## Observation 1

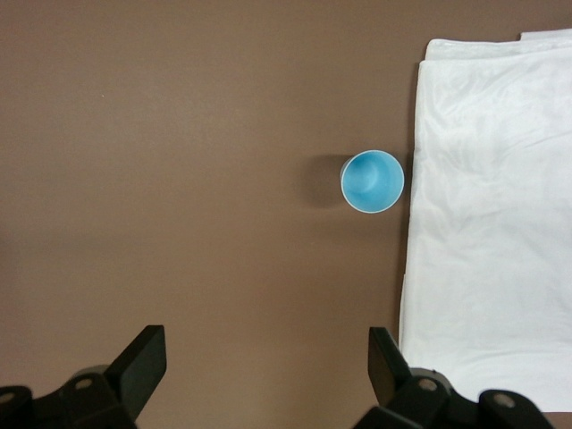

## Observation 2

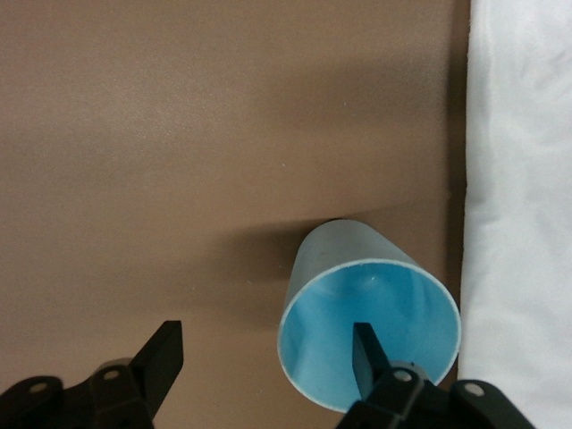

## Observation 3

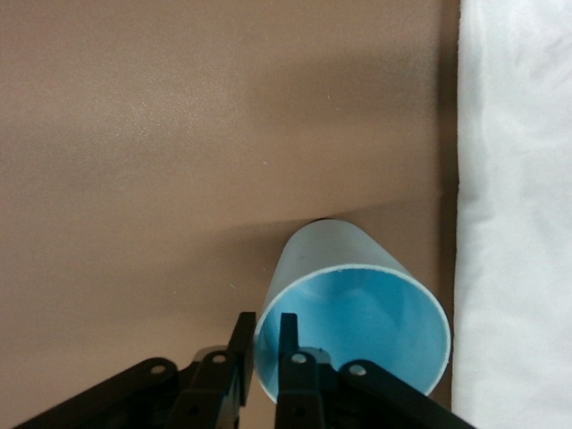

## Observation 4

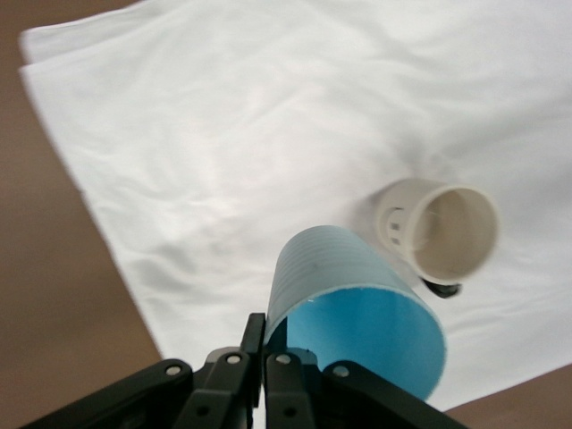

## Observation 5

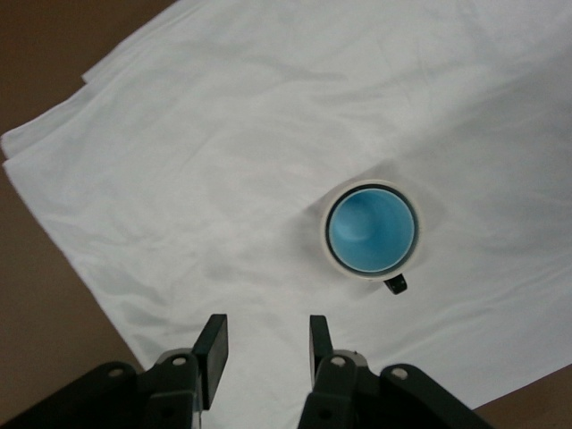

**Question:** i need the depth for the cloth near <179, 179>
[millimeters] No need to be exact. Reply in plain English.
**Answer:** Roughly 387 mm.

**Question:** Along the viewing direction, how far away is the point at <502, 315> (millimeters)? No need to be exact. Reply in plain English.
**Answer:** Roughly 404 mm.

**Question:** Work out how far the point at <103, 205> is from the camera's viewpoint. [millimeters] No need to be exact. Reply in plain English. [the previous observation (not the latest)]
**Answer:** I'd estimate 341 mm.

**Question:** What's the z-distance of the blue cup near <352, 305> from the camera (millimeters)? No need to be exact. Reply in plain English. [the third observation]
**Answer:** Approximately 208 mm.

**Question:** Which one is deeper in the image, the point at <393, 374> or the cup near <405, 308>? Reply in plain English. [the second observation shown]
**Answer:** The cup near <405, 308>, by depth.

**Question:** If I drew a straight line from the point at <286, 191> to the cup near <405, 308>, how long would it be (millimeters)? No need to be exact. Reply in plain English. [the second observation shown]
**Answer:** It's about 94 mm.

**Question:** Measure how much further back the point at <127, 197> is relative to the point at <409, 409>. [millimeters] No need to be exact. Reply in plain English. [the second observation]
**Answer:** It's 117 mm deeper.

